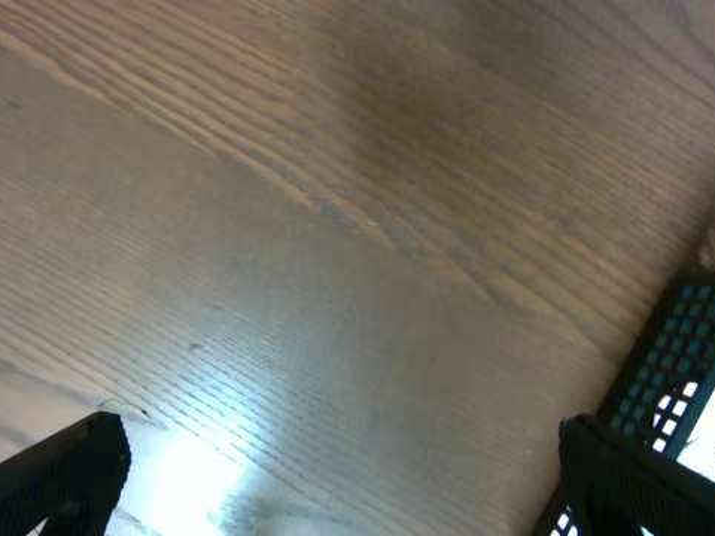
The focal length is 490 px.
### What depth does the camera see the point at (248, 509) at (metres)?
0.331 m

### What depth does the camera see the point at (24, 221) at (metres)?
0.319 m

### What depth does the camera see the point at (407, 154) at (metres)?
0.335 m

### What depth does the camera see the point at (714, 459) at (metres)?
0.340 m

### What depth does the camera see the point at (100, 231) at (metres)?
0.322 m

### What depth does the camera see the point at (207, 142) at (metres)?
0.327 m

